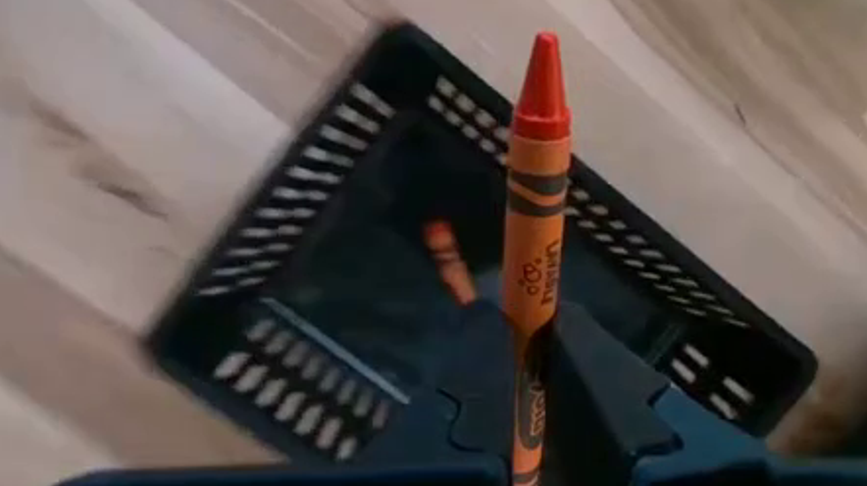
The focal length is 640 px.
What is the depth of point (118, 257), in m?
0.215
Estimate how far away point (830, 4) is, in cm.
22.0
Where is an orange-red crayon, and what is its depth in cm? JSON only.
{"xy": [438, 234], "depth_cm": 22.0}
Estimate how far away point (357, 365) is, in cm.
22.3
